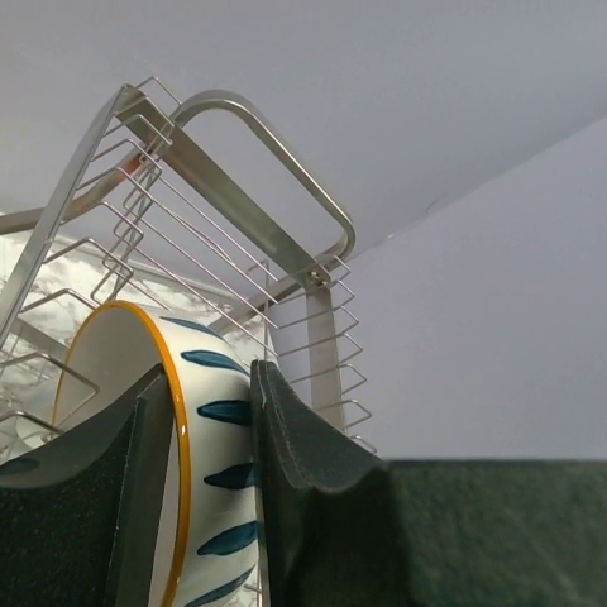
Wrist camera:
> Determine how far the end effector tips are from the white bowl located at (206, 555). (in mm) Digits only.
50
